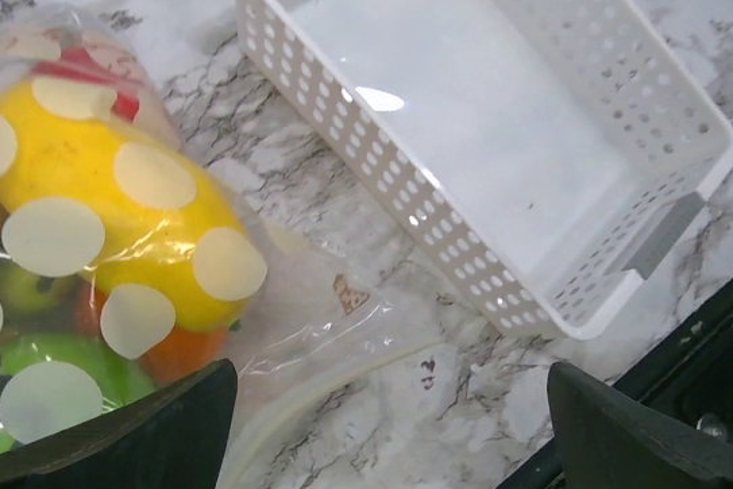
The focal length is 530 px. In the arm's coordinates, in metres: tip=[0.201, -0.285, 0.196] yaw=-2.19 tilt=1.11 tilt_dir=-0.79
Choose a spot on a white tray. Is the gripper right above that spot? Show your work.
White tray: at (513, 114)
Spot straight below the gripper: (305, 398)
Gap right in the image: about 0.146 m
Gap up in the image: about 0.215 m
Image right, in the arm's axes = (cos(yaw), sin(yaw)) = (cos(-2.19), sin(-2.19)) = (-0.580, -0.814)
Image up, in the arm's axes = (-sin(yaw), cos(yaw)) = (0.814, -0.580)
Move = gap right * image right + gap up * image up = 0.146 * (-0.580, -0.814) + 0.215 * (0.814, -0.580) = (0.090, -0.244) m
New position = tip + move = (0.201, -0.285) + (0.090, -0.244) = (0.291, -0.529) m
Length of the move = sqrt(0.090^2 + (-0.244)^2) = 0.260 m
Lined up (within 0.02 m)? 0.260 >= 0.02, so no
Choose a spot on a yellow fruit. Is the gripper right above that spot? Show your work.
Yellow fruit: at (66, 157)
Spot straight below the gripper: (305, 398)
Gap right in the image: about -0.104 m
Gap up in the image: about 0.077 m
Image right, in the arm's axes = (cos(yaw), sin(yaw)) = (cos(-2.19), sin(-2.19)) = (-0.580, -0.814)
Image up, in the arm's axes = (-sin(yaw), cos(yaw)) = (0.814, -0.580)
Move = gap right * image right + gap up * image up = -0.104 * (-0.580, -0.814) + 0.077 * (0.814, -0.580) = (0.123, 0.040) m
New position = tip + move = (0.201, -0.285) + (0.123, 0.040) = (0.324, -0.245) m
Length of the move = sqrt(0.123^2 + 0.040^2) = 0.129 m
Lined up (within 0.02 m)? 0.129 >= 0.02, so no
